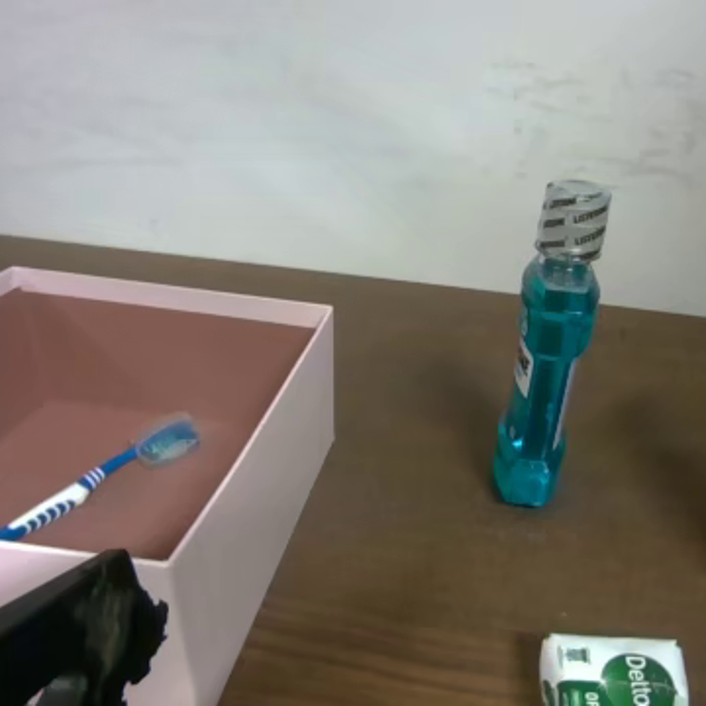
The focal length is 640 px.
If the robot turns its camera a little to the right, does the soap bar move toward the middle of the view?
[A] yes [B] no
[A] yes
Which direction, left or right, would you tug the soap bar to get it nearer the middle of the image?
[A] right [B] left
[B] left
In a top-to-bottom list of what's in the photo, would the blue bottle at (557,283) be placed after the soap bar?
[A] no [B] yes
[A] no
